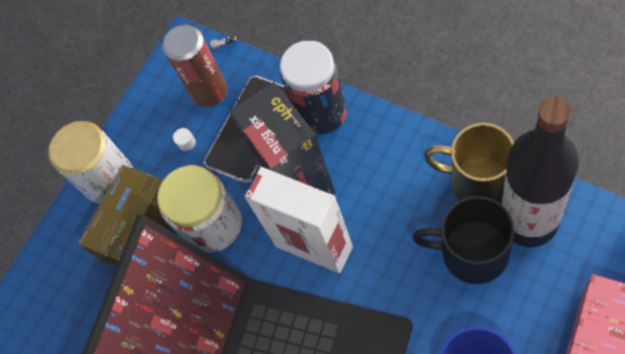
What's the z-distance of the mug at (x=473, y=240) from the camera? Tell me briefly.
Approximately 107.0 centimeters.
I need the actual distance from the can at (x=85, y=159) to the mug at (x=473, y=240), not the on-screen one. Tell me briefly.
Just about 49.9 centimeters.
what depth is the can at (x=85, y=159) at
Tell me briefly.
Roughly 108.3 centimeters.
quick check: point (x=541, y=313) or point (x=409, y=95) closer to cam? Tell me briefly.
That would be point (x=541, y=313).
